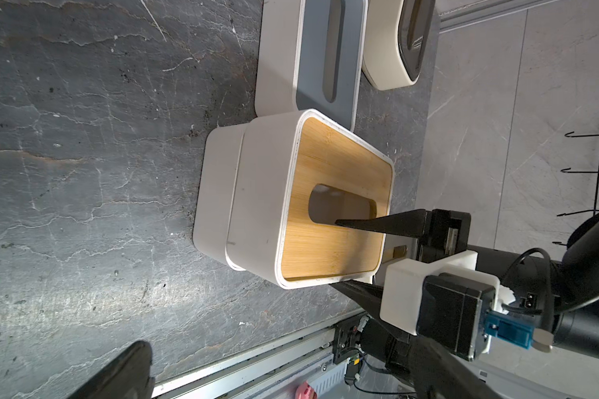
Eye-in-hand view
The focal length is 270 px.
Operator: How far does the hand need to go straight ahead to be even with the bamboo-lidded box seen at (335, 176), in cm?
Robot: 14.5cm
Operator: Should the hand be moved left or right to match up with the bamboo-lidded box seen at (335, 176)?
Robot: right
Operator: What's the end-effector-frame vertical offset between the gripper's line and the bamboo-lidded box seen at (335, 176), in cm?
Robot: up: 0.9cm
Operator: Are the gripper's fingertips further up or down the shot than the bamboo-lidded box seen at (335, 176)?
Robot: down
